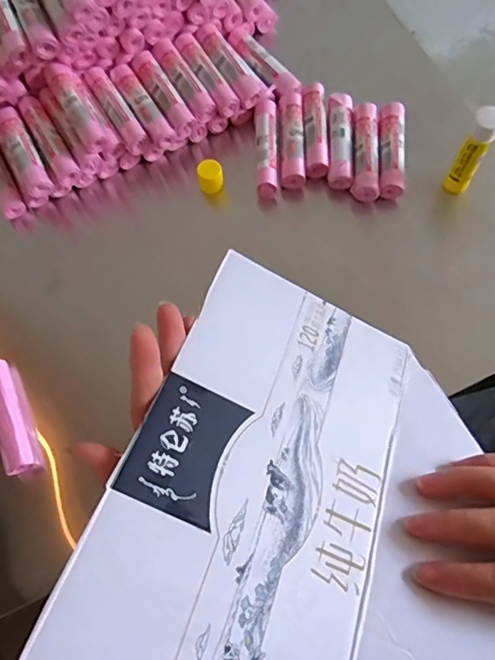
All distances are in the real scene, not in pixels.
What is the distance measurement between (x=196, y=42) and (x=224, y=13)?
5.4 cm

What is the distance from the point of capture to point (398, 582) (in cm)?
26.4

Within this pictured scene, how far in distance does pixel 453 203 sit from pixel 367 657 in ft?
1.795

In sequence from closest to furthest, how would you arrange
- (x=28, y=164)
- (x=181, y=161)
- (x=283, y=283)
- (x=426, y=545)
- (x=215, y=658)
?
(x=215, y=658) → (x=426, y=545) → (x=283, y=283) → (x=28, y=164) → (x=181, y=161)

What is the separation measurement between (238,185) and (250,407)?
524mm

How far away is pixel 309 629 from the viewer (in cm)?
24.1

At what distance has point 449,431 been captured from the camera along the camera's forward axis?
1.088 ft

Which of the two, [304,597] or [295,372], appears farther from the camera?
[295,372]

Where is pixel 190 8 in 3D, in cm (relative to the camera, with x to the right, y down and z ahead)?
(-7.1, -40.2, 67.4)

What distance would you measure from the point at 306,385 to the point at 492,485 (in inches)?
4.62

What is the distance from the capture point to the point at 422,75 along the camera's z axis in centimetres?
75.7

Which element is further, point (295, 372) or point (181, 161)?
point (181, 161)

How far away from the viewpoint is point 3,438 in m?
0.529

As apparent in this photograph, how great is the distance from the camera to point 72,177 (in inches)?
24.90

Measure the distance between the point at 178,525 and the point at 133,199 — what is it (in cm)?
56.1

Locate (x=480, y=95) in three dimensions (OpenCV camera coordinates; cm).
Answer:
(65.2, -65.4, 148.7)

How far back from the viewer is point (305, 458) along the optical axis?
29.0 centimetres

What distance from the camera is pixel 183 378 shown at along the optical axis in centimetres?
28.6

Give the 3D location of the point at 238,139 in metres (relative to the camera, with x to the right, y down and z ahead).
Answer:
(-0.012, -0.258, 0.722)

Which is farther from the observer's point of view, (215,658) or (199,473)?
(199,473)

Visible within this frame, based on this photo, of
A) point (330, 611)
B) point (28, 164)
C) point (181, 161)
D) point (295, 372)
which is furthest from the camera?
point (181, 161)

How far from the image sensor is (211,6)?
68.0 cm

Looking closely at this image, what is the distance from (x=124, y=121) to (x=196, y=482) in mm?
516
